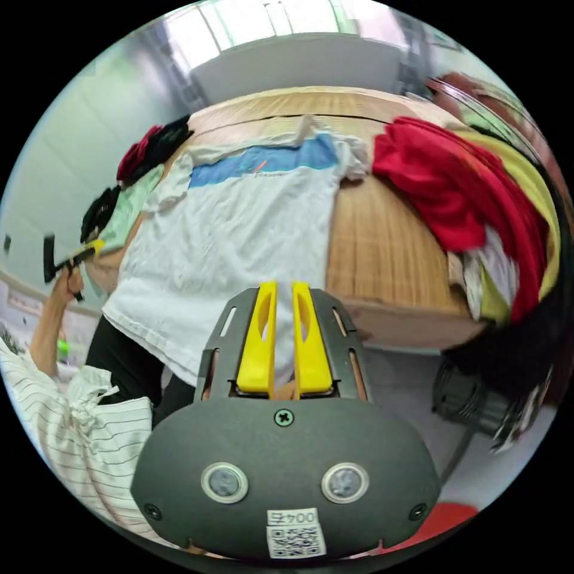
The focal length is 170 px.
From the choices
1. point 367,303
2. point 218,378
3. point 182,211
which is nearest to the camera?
point 218,378

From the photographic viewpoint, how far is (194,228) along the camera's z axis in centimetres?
34.9

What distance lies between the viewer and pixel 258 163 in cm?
39.8

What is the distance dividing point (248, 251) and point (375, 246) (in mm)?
232

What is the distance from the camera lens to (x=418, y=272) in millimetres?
244

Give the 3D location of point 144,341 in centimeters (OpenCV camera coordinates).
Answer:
(-30.1, 10.4, 26.8)

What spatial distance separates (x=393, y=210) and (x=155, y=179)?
910 millimetres

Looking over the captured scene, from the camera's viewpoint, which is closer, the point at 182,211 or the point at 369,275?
the point at 369,275

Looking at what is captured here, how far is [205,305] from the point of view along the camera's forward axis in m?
0.287

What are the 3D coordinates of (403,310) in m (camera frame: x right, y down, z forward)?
(0.189, 0.030, 0.234)

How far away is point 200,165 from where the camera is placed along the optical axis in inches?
18.51

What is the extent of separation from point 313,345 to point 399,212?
0.361 meters

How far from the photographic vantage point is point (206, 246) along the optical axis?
1.057 ft

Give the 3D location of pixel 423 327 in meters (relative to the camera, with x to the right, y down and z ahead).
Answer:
(0.258, 0.067, 0.251)

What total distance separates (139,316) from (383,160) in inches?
26.20

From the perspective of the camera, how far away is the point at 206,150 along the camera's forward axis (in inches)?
18.09

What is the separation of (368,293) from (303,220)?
0.178 metres

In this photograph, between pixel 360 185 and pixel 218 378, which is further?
pixel 360 185

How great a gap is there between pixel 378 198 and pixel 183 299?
1.517 feet

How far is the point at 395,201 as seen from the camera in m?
0.293

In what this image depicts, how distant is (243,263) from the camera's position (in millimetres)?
294

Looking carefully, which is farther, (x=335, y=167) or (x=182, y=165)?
(x=182, y=165)

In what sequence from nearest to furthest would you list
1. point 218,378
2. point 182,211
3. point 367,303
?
point 218,378
point 367,303
point 182,211
